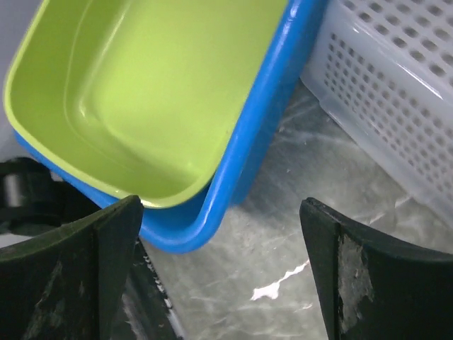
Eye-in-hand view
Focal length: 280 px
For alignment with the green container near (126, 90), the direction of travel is left.
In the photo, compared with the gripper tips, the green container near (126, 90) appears higher.
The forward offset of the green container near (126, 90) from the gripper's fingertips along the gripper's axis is 23.4 cm.
